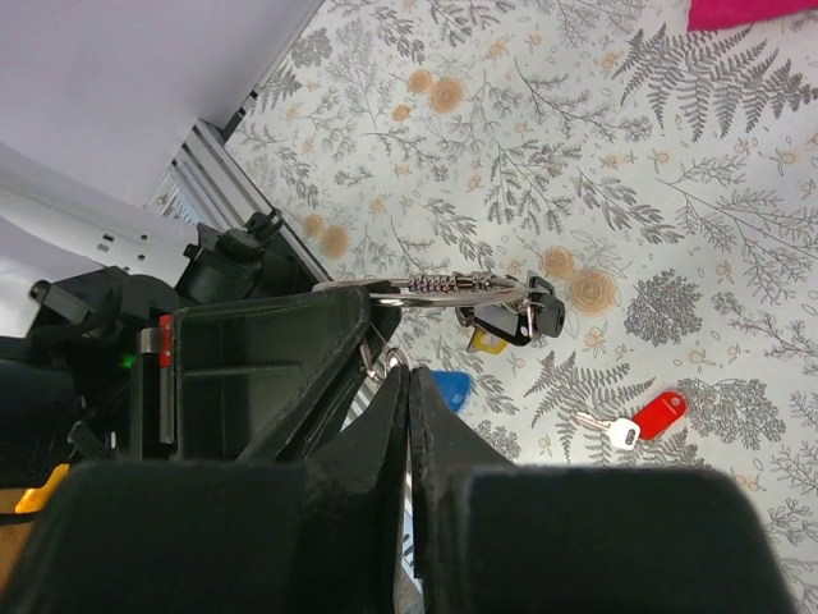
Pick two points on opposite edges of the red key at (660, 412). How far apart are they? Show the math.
Actual span ≈ 4.1 cm
Edge pixels: (640, 429), (681, 396)
Span in pixels = √((681 − 640)² + (429 − 396)²) = 53 px
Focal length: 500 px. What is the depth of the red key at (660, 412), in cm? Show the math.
Distance = focal length × actual span / span in pixels = 500 × 4.1 / 53 = 38.7 cm
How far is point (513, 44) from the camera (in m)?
0.502
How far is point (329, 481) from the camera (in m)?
0.035
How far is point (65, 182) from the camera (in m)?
0.400
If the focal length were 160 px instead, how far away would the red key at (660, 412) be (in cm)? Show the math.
Distance = focal length × actual span / span in pixels = 160 × 4.1 / 53 = 12.4 cm
